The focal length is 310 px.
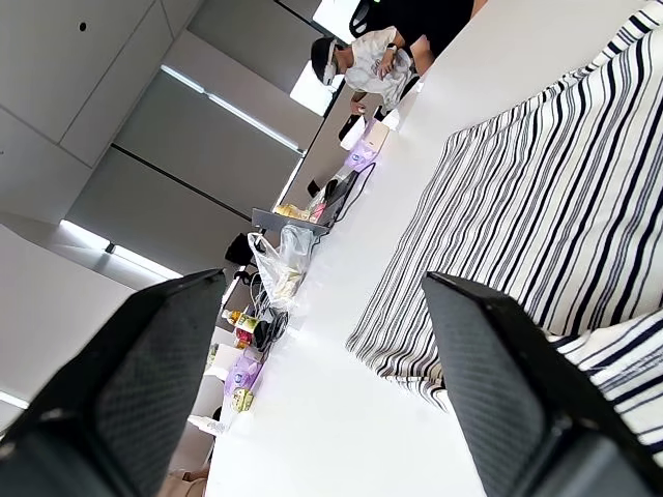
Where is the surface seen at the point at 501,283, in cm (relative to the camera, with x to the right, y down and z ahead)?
(11.9, 1.3, 22.0)

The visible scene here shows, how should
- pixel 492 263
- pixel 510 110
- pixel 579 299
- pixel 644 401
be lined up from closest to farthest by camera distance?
1. pixel 644 401
2. pixel 579 299
3. pixel 492 263
4. pixel 510 110

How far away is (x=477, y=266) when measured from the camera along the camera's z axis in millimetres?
256

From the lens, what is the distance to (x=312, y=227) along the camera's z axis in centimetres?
100.9

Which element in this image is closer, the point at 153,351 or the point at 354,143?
the point at 153,351

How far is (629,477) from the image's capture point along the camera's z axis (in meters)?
0.04

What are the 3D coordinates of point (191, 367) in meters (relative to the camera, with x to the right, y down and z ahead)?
(-0.036, 0.026, 0.080)

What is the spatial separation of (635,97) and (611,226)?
0.10 metres

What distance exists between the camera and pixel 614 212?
0.564 ft

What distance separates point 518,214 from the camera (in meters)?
0.24

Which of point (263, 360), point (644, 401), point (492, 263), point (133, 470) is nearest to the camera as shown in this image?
point (133, 470)

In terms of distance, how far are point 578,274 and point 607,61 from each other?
17.1 cm

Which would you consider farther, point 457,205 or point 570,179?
point 457,205

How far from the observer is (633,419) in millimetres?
112

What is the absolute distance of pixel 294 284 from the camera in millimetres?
1005

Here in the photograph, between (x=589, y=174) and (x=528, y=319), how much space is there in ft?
0.65

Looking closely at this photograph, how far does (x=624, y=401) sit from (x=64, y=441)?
166 mm

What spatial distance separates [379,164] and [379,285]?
0.47 meters

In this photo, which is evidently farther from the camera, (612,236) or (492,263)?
(492,263)

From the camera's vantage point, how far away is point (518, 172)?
27.2cm

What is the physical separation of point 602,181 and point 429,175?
289mm

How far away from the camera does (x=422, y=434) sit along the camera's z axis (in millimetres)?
224

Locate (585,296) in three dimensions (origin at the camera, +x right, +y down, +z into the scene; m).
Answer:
(0.131, 0.017, 0.163)
